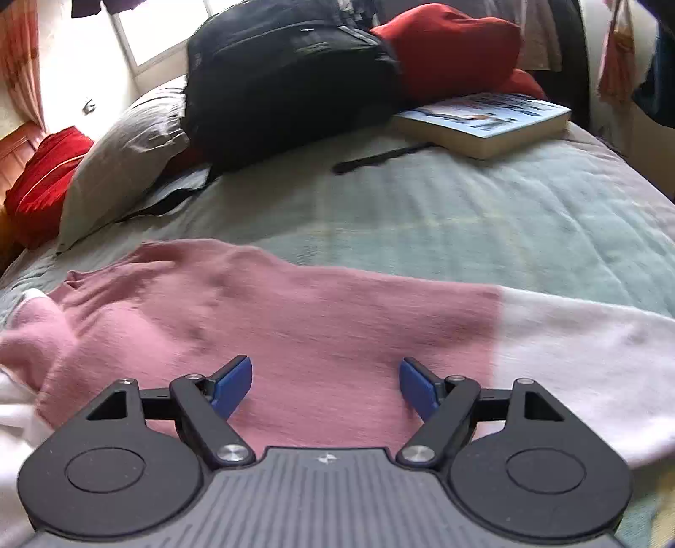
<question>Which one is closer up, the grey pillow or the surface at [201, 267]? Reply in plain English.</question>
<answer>The surface at [201, 267] is closer to the camera.</answer>
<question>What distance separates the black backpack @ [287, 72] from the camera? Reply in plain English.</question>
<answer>I'd say 329 mm.</answer>
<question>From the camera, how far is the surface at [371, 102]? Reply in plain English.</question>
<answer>Looks like 401 mm.</answer>
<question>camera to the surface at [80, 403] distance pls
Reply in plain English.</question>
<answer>Roughly 161 mm.</answer>
